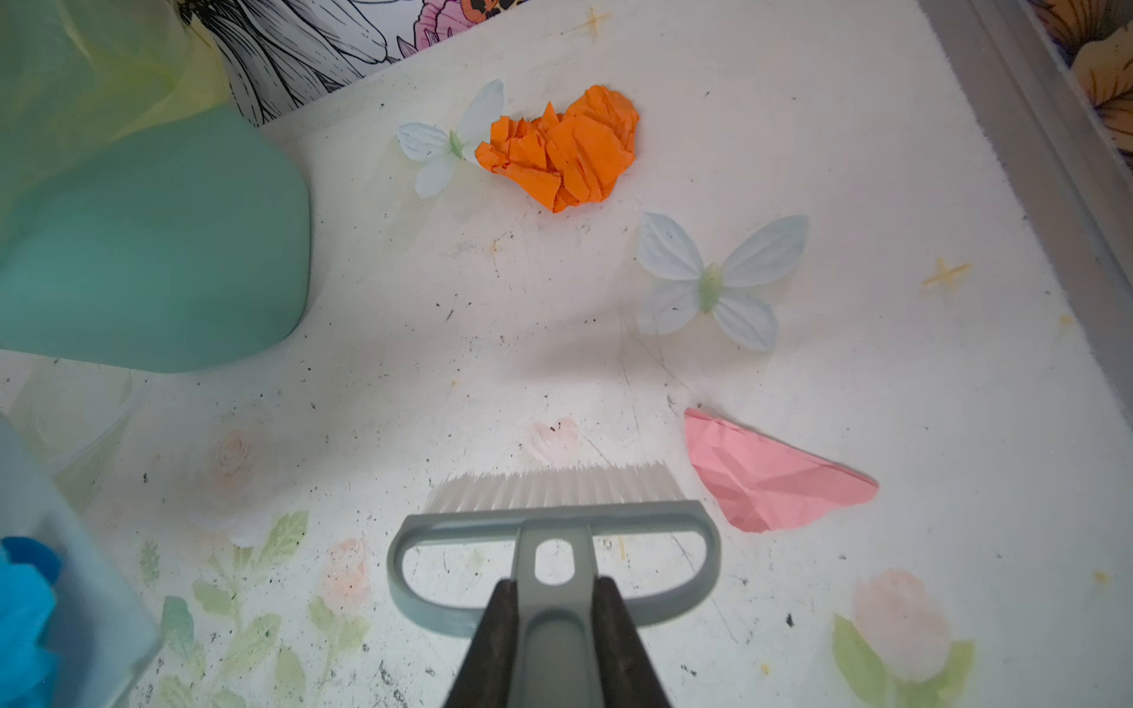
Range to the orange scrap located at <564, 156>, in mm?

Its depth is about 292 millimetres.

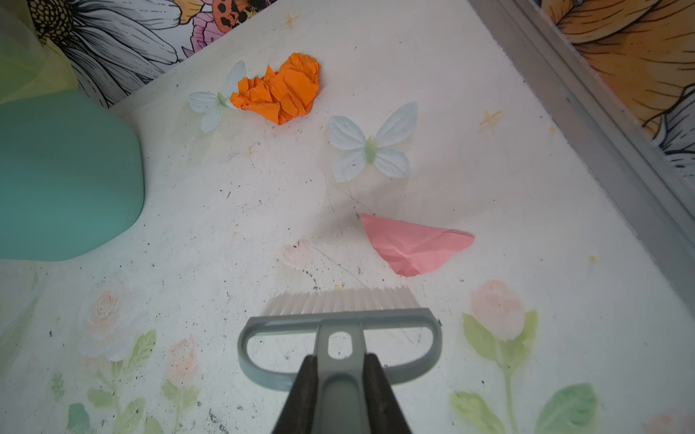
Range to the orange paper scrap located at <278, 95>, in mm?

Its depth is about 312 millimetres.

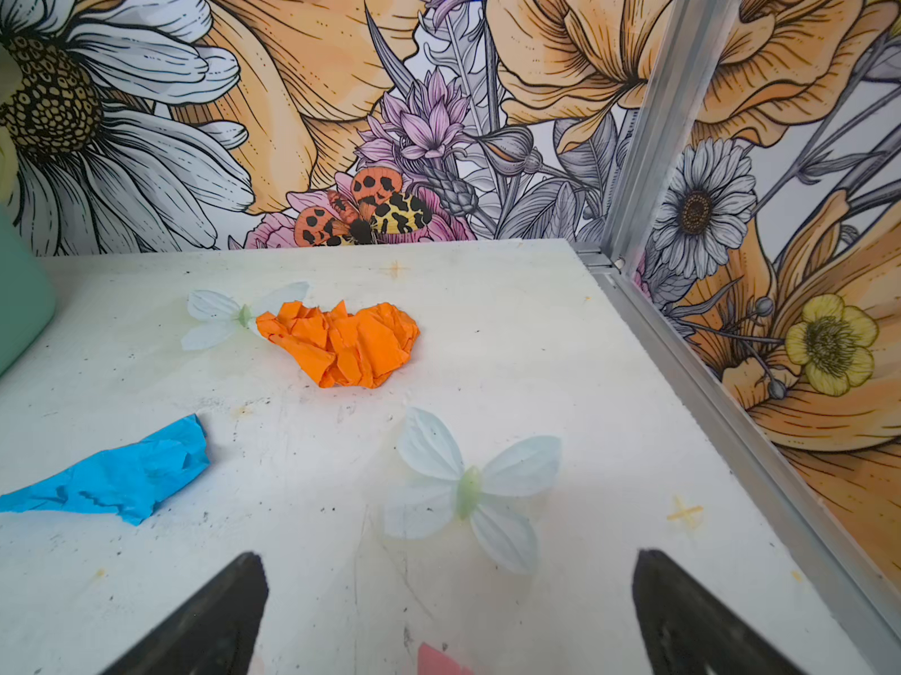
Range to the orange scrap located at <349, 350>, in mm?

Its depth is about 272 millimetres.

